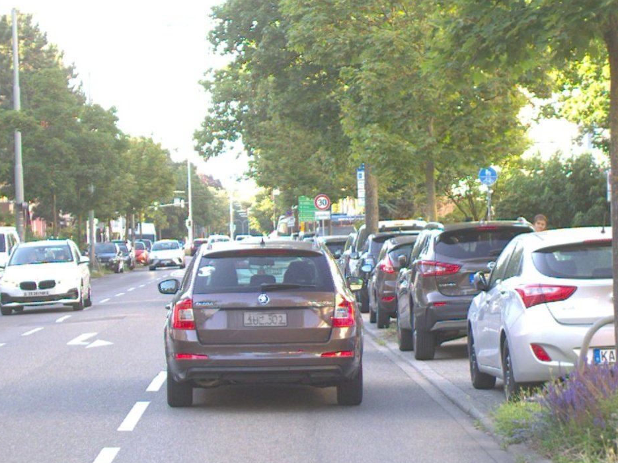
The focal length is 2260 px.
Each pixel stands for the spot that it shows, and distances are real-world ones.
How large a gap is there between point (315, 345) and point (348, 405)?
1199 millimetres

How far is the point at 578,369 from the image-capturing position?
59.6ft

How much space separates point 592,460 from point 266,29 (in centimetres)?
3586

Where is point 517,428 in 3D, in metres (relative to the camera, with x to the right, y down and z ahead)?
(1.47, 1.39, 15.96)

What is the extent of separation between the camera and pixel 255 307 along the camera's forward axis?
736 inches

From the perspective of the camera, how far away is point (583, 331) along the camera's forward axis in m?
18.1

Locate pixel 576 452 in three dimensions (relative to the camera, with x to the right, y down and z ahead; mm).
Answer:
(1752, 1441, 14866)

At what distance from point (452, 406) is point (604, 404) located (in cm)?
462

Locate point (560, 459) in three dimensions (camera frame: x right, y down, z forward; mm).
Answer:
(1658, 1491, 14889)

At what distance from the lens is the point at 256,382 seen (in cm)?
1876

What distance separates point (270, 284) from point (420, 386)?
349cm

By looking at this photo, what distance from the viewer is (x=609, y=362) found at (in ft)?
59.3

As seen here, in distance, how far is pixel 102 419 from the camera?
60.8ft

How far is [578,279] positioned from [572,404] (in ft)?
11.0

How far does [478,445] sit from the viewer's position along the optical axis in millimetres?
16104

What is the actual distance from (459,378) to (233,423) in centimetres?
512

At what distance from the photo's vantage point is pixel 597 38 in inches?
628

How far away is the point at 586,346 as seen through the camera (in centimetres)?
1811
